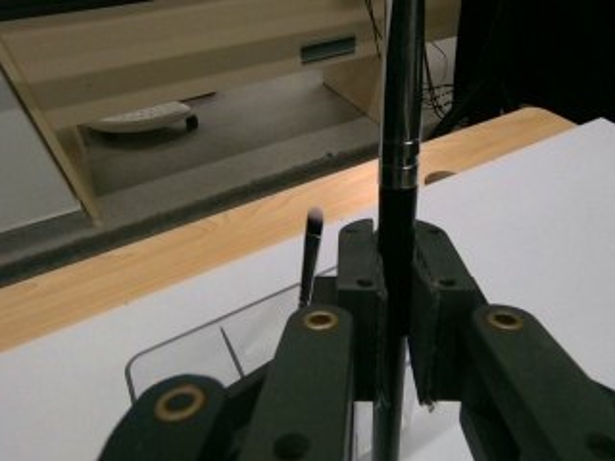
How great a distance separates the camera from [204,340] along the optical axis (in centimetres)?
20.6

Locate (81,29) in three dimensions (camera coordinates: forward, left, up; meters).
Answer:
(1.123, 0.577, 0.517)

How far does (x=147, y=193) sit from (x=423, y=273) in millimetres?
1582

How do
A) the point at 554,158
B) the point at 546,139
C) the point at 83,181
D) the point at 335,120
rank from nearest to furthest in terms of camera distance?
the point at 554,158 < the point at 546,139 < the point at 83,181 < the point at 335,120

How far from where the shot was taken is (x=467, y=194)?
1.376ft

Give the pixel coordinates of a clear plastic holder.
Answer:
(177, 350)

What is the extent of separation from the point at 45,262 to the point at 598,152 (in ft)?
4.698

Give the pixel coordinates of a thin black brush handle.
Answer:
(394, 145)

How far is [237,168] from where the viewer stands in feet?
5.317

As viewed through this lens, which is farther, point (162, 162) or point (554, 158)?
point (162, 162)

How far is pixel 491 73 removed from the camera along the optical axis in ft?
4.449

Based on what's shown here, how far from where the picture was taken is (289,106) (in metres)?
1.975

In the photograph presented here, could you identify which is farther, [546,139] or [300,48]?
[300,48]

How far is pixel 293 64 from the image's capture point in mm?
1445

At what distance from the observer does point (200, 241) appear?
0.427 m

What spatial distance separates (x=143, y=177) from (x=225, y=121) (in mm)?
474

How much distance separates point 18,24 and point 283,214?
3.357 feet

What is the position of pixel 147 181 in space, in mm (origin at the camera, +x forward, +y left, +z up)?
(1598, 588, 181)

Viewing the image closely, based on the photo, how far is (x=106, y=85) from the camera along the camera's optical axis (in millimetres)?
1229
